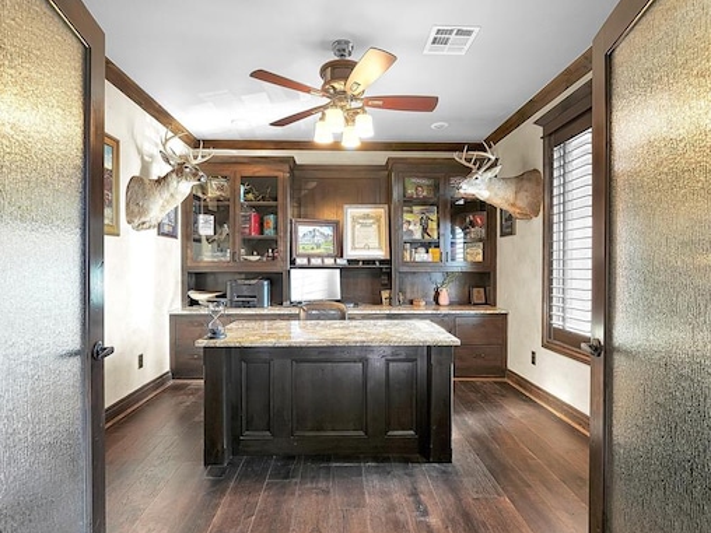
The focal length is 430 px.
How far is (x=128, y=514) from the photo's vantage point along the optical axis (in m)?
2.16

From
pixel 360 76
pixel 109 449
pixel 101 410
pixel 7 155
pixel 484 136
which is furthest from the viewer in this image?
pixel 484 136

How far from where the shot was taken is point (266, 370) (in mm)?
2813

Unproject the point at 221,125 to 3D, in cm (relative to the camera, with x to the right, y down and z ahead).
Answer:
(-142, -150, 463)

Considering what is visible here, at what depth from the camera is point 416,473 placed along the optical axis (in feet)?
8.59

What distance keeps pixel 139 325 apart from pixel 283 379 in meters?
1.94

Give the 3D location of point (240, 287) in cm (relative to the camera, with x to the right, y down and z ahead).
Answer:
(-131, 24, 489)

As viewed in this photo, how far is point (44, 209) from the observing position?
1.23m

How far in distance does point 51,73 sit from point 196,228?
3824 mm

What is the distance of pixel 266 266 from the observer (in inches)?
197

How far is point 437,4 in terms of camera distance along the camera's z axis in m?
2.55

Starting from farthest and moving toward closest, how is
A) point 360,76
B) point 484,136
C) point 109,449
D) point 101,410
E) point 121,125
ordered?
point 484,136 → point 121,125 → point 109,449 → point 360,76 → point 101,410

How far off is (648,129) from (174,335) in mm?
4558

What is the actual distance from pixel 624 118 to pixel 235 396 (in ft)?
8.26

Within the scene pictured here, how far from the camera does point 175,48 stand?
3.05m

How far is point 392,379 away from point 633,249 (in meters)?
1.75

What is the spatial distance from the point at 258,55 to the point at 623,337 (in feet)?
9.48

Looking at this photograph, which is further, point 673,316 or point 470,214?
point 470,214

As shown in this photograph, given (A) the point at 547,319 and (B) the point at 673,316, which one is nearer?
(B) the point at 673,316

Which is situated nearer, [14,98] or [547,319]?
[14,98]

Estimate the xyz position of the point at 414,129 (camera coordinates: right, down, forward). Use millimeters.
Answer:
(650, -1502, 4827)

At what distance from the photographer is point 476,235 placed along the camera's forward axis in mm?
5174

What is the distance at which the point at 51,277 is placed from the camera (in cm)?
126
